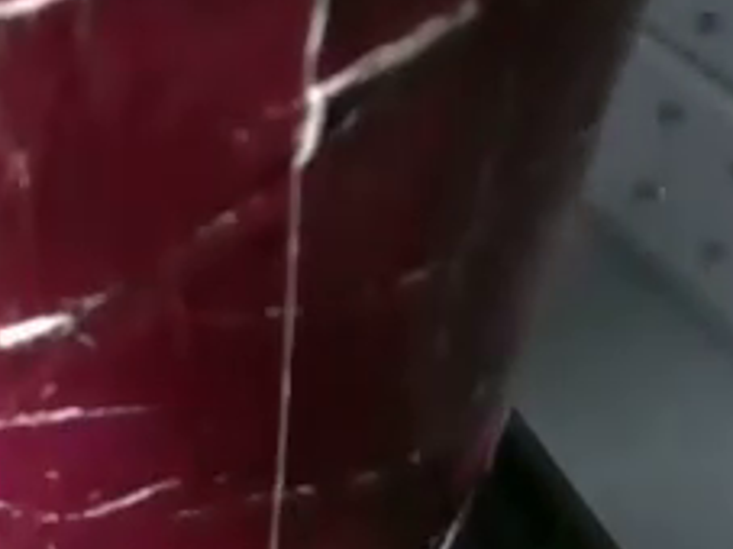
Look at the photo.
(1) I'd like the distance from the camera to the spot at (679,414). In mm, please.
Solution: It's about 285 mm away.
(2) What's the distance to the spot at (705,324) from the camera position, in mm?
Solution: Approximately 304 mm.
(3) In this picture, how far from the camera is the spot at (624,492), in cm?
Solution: Roughly 26.7 cm from the viewpoint.
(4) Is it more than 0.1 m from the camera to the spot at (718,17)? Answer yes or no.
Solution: Yes.
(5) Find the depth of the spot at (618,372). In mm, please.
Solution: Close to 294 mm.
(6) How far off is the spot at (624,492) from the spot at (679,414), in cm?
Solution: Somewhere around 2.9 cm.
